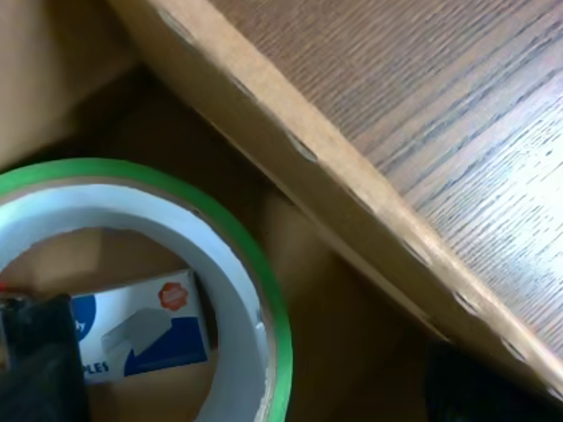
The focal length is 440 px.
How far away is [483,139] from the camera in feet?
0.541

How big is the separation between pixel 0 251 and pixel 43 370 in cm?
4.8

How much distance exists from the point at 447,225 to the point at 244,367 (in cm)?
9.6

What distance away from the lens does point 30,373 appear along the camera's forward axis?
7.5 centimetres

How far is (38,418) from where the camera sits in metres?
0.077

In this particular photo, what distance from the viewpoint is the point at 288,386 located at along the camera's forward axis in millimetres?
104

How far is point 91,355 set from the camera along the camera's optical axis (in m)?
0.124

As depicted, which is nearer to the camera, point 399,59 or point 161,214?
point 161,214

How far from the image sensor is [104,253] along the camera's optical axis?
132 millimetres

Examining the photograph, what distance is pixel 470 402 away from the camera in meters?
0.079

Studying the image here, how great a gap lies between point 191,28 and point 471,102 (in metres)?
0.137

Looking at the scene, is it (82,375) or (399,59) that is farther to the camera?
(399,59)

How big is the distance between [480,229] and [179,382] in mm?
122

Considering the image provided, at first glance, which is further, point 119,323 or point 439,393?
point 119,323

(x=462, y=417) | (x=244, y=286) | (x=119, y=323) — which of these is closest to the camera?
(x=462, y=417)

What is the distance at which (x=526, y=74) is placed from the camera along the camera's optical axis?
0.165 meters

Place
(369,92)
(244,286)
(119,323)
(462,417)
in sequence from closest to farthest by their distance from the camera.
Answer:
(462,417) < (244,286) < (119,323) < (369,92)

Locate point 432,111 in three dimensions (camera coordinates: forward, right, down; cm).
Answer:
(16.1, 5.5, -3.6)

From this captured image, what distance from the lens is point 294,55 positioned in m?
0.153

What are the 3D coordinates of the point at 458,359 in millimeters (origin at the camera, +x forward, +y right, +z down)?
(85, 34, 29)

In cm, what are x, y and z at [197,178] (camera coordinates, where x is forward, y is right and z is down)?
(15.0, -2.9, -1.1)

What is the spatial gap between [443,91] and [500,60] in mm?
24

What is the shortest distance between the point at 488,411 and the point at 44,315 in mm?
105
